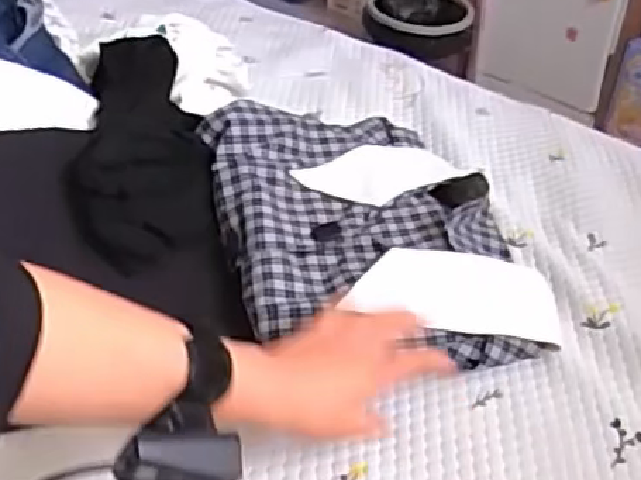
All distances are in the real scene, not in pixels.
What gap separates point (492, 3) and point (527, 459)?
1.39m

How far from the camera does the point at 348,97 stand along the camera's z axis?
1056mm

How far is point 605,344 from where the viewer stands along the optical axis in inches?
28.47

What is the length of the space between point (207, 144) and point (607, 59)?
1.21 meters

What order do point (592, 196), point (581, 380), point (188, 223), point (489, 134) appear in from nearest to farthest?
1. point (581, 380)
2. point (188, 223)
3. point (592, 196)
4. point (489, 134)

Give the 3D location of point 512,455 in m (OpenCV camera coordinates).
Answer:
(0.156, 0.176, 0.640)

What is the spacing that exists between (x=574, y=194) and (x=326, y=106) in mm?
329

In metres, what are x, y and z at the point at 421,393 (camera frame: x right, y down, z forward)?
(0.087, 0.132, 0.678)

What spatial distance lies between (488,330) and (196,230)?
291 millimetres

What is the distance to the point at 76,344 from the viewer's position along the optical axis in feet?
1.35

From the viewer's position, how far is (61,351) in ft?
1.32

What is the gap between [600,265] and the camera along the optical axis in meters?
0.82

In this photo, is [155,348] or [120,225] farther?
[120,225]

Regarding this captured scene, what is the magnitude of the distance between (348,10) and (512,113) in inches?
51.07

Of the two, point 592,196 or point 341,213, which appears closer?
point 341,213

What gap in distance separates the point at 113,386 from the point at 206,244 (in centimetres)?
35.4

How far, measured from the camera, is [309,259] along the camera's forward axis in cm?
73.9

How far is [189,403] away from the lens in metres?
0.48

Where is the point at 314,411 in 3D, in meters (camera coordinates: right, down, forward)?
(-0.004, 0.118, 0.550)

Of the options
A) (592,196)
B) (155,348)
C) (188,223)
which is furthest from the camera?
(592,196)

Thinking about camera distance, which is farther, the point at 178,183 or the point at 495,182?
the point at 495,182

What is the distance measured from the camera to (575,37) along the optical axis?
66.27 inches

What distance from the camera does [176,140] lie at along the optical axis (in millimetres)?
814
